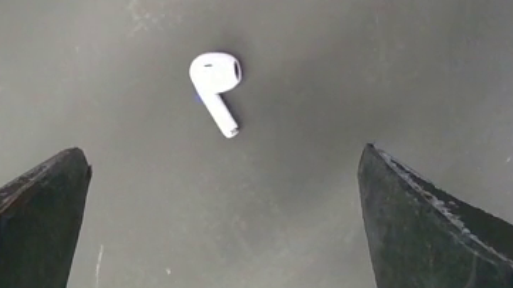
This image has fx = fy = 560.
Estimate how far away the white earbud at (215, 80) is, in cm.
21.4
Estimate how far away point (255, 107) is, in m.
0.208
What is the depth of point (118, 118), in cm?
23.0
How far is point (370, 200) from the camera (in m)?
0.137
